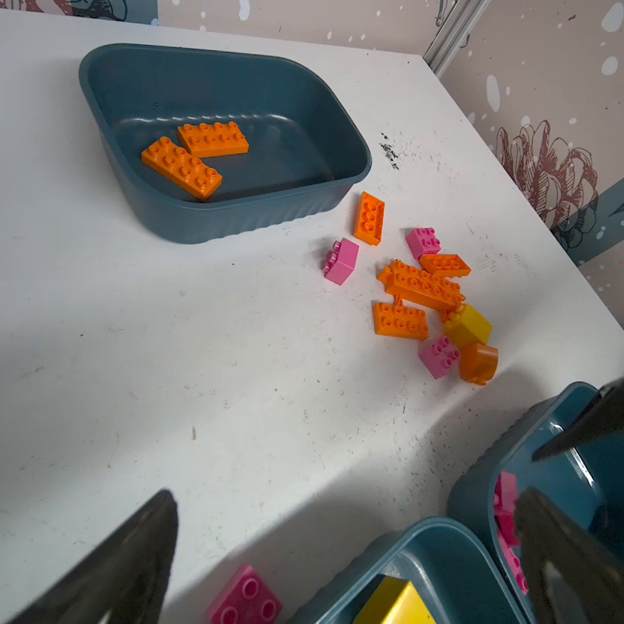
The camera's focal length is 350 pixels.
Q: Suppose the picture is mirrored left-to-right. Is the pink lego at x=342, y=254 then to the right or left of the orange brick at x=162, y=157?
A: left
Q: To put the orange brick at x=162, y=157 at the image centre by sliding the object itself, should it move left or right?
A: right
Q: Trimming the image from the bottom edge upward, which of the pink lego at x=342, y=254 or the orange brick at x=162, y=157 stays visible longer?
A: the orange brick
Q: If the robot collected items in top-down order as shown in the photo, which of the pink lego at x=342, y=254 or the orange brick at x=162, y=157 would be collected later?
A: the pink lego
